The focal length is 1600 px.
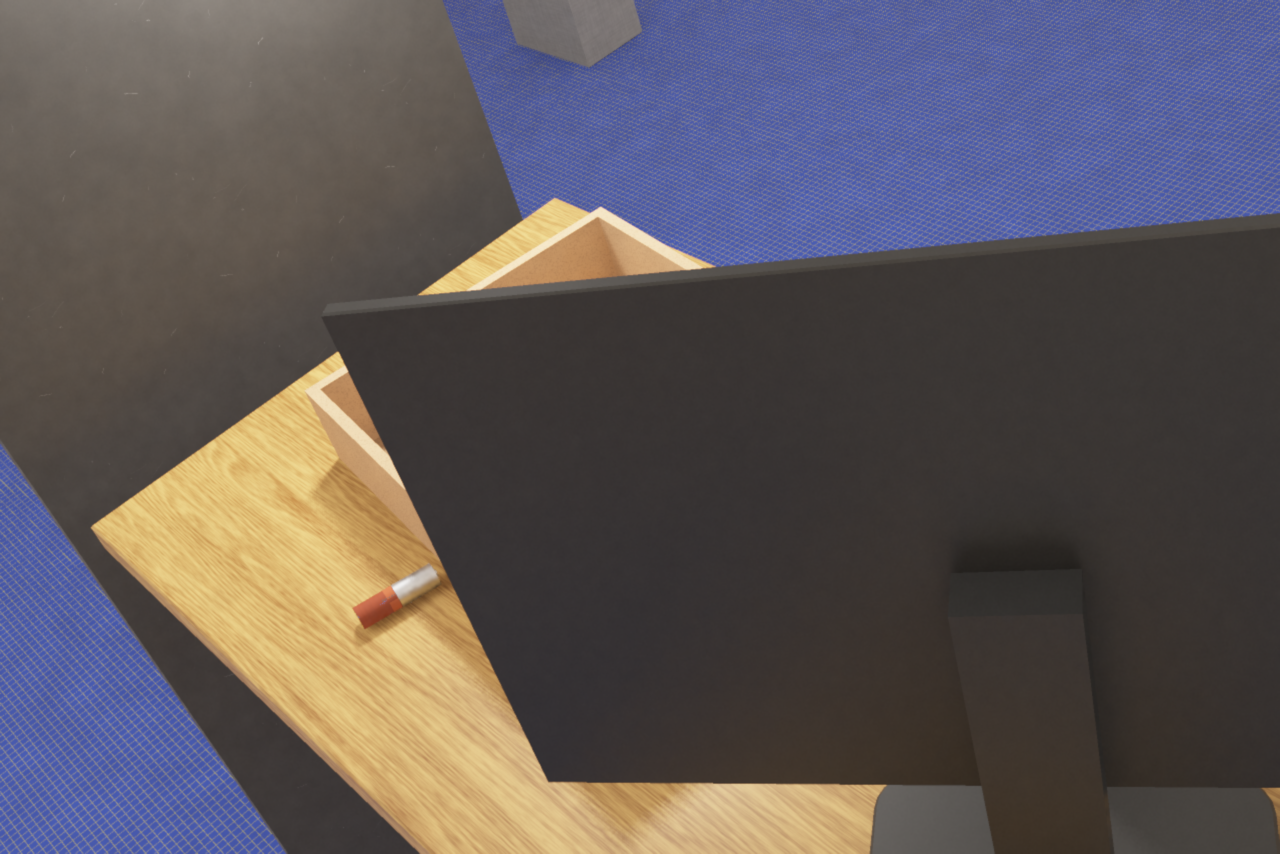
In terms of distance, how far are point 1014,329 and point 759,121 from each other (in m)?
2.64

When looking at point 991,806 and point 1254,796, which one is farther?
point 1254,796

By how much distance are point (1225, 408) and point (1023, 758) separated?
0.682 ft

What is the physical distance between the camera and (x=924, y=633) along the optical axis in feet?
2.38

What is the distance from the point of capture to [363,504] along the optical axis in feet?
4.19

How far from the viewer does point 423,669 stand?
112.4cm

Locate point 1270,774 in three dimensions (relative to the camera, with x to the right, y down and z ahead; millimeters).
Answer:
(295, 162, 746)

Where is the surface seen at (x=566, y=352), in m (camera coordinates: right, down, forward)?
(-0.030, -0.030, 0.648)

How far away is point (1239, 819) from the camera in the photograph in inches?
34.18

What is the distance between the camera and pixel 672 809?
38.62 inches

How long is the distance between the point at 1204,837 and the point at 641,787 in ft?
1.09

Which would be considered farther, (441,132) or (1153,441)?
(441,132)

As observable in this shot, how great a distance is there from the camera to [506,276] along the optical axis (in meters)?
1.34

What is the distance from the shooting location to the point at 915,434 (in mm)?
642

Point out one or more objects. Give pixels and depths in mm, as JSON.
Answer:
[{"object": "battery", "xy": [397, 596], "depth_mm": 1165}]

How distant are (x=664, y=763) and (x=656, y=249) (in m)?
0.57

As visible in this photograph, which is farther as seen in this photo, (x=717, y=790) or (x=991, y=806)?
(x=717, y=790)

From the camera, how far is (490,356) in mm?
657
